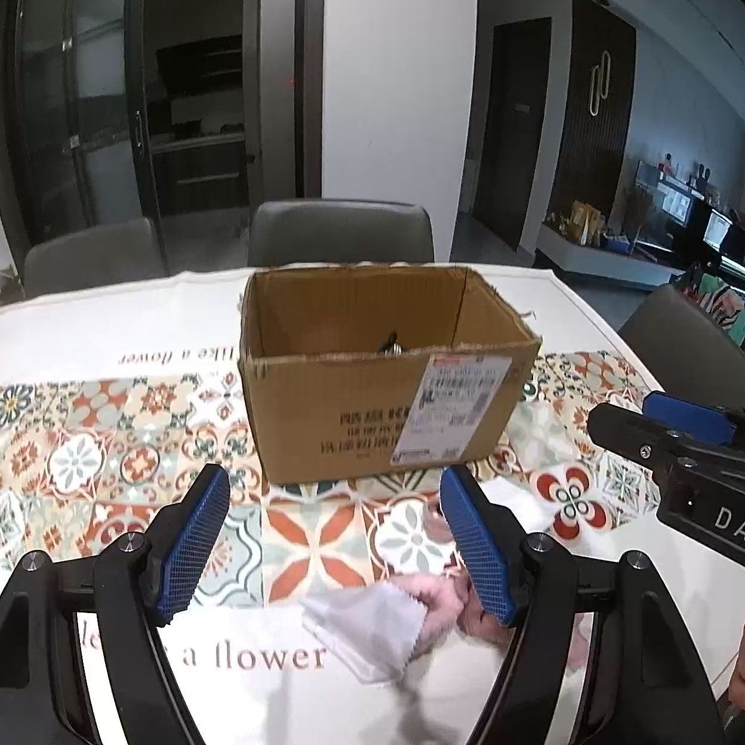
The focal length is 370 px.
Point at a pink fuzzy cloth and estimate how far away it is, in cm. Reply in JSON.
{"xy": [464, 602], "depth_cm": 21.1}
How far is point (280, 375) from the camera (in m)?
0.242
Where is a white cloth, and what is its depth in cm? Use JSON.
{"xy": [368, 621], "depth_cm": 20.3}
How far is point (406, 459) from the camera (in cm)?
32.8
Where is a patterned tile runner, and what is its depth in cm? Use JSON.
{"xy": [59, 458], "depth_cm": 33.7}
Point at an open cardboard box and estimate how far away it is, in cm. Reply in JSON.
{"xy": [376, 405], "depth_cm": 27.2}
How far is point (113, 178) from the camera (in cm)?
132.9
